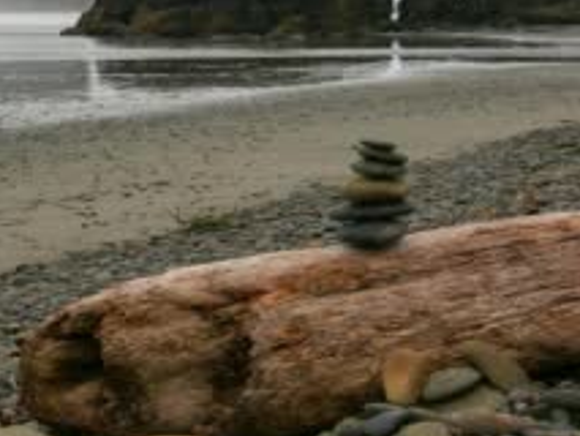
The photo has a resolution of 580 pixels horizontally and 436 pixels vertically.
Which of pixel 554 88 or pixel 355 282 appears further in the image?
pixel 554 88

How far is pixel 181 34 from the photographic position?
63719 mm

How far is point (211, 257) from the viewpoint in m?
8.47

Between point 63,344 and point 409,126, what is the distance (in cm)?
1392

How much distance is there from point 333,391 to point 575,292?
1111mm

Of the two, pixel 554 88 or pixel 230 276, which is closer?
pixel 230 276

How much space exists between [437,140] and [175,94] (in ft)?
34.2

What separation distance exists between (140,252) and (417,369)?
5.18 m

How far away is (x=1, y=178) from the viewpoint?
13.6 m

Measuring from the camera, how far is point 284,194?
1205 centimetres

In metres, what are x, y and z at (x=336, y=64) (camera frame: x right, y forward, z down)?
(1.50, 36.60, -5.07)

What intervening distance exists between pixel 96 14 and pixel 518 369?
70.4 metres

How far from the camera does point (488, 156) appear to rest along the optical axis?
533 inches

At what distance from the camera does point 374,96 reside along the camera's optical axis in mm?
23357

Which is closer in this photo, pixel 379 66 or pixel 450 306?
pixel 450 306

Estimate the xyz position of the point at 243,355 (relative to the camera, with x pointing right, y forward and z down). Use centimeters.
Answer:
(-18, 437, 53)

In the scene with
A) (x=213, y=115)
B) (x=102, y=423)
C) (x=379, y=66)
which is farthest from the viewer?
(x=379, y=66)

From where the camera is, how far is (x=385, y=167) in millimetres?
4840

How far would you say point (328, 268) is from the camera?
459 cm

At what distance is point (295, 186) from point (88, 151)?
4.44 metres

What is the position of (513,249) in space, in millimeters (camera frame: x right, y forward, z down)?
(924, 4767, 125)

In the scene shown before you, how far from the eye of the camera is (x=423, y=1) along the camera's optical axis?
6901 cm

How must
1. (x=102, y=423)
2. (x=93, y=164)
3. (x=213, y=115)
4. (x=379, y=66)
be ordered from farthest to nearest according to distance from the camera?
(x=379, y=66), (x=213, y=115), (x=93, y=164), (x=102, y=423)
